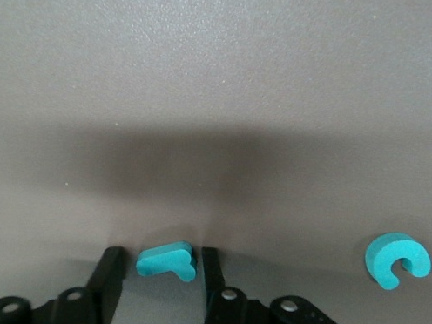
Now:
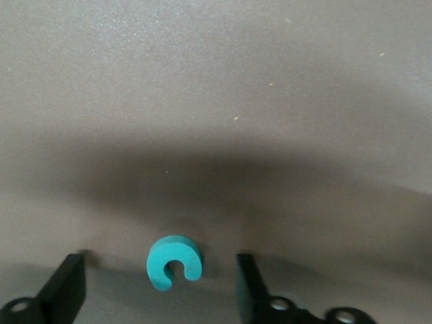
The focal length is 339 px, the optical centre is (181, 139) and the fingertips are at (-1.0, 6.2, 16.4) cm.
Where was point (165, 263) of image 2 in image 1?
[394, 261]
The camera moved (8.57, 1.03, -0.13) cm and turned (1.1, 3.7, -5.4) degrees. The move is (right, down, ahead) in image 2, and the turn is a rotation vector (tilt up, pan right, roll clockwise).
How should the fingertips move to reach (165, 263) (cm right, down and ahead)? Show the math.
Same point in image 1: (394, 261)
Lens distortion: small
With the camera's turn undone = (394, 261) rotated by (-1.1, -3.7, 5.4) degrees = (354, 282)
Shift in x = 354 - 165 = 189 px
Pixels from centre = 354 - 181 = 173 px
Depth = (focal length * move right - pixels from centre * move ahead) / shift = (339 * 8.57 - 173 * (-0.13)) / 189 = (2905.23 - (-22.49)) / 189 = 2927.72 / 189 = 15.5 cm
Right of the camera = (x - centre x) * depth / focal length = (165 - 181) * 15.5 / 339 = -0.7 cm
Down from the camera = (y - centre y) * depth / focal length = (263 - 139) * 15.5 / 339 = 5.7 cm
From the fingertips = (right, down, depth) - fingertips = (-0.7, 5.7, 15.5) - (-1.0, 6.2, 16.4) = (0.3, -0.5, -0.9) cm
Would closing now pinch that exact spot? yes
